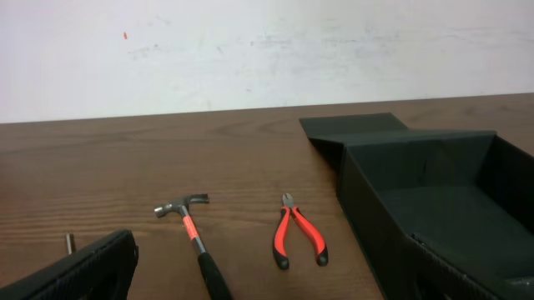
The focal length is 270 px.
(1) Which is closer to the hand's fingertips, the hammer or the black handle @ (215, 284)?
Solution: The black handle.
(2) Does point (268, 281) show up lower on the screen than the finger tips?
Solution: Yes.
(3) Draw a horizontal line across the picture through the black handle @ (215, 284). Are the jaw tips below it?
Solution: No.
